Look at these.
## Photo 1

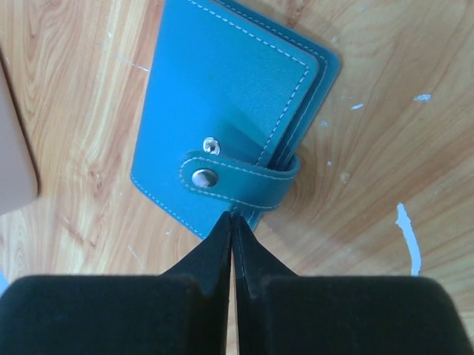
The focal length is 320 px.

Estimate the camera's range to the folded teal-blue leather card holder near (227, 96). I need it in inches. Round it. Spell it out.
Five inches
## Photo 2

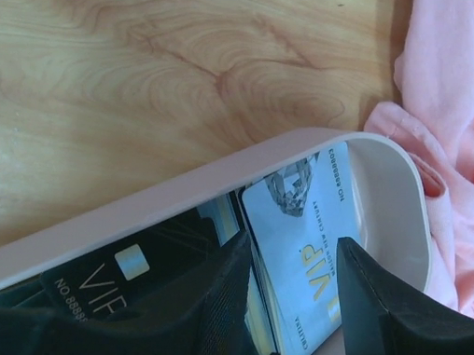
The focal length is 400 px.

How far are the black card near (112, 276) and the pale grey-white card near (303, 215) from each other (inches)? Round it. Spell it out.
Three inches
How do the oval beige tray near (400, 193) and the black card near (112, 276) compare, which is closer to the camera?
The black card
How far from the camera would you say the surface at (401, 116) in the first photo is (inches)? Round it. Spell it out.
Four inches
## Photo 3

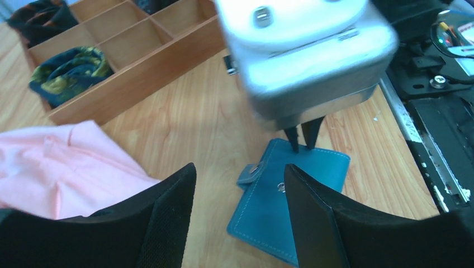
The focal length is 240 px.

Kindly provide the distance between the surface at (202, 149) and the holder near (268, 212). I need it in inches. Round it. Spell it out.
Four inches
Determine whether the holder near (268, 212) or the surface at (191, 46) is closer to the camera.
The holder near (268, 212)
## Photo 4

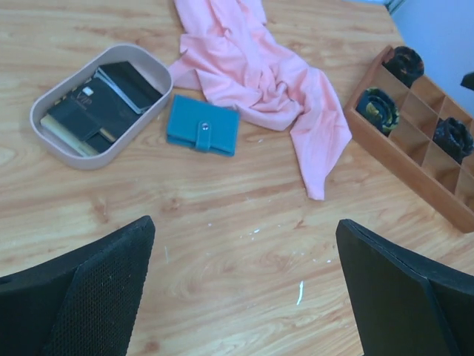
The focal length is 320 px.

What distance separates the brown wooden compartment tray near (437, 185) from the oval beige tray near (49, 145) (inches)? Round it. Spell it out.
Twenty-four inches
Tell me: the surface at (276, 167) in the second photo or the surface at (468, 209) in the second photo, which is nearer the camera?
The surface at (276, 167) in the second photo
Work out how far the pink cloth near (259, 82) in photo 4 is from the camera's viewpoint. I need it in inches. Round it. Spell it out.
Twenty-one inches
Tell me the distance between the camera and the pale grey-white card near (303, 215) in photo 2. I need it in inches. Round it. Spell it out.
Six inches
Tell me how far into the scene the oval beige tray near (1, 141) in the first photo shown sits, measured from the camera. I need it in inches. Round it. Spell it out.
Eleven inches
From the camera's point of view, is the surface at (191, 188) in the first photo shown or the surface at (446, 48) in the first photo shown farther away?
The surface at (191, 188) in the first photo shown
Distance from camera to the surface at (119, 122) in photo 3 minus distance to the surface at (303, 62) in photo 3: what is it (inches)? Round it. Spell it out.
Ten inches
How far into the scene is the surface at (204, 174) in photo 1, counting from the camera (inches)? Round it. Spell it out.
Five inches
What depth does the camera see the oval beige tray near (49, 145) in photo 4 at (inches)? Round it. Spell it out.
Fifteen inches
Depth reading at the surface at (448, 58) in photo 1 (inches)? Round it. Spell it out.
Four inches
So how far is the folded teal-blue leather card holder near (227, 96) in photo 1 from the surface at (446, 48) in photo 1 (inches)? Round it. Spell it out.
Three inches
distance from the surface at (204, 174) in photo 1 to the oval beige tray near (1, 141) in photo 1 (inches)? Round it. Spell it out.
Ten inches
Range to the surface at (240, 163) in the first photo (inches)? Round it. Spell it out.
Five inches
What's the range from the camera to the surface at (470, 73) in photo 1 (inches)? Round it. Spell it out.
Four inches
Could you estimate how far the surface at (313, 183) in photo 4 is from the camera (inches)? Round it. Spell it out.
Twenty inches
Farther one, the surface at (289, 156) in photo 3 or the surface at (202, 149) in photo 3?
The surface at (202, 149) in photo 3
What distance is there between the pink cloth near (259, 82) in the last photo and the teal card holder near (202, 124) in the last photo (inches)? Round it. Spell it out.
Six inches
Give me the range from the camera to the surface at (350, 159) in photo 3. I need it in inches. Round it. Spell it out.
Nine inches
